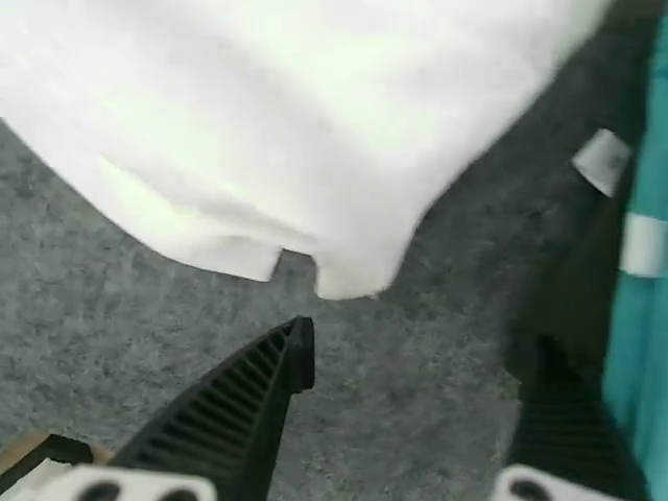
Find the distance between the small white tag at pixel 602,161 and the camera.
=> Estimated at 14.4 cm.
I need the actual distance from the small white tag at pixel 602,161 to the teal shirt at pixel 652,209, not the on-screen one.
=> I'd say 3.3 cm.
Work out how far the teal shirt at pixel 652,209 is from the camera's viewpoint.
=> About 11.7 cm from the camera.
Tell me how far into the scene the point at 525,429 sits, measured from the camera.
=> 8.8 cm from the camera.
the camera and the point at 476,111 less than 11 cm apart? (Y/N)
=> N
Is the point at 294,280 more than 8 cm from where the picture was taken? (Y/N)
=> Y
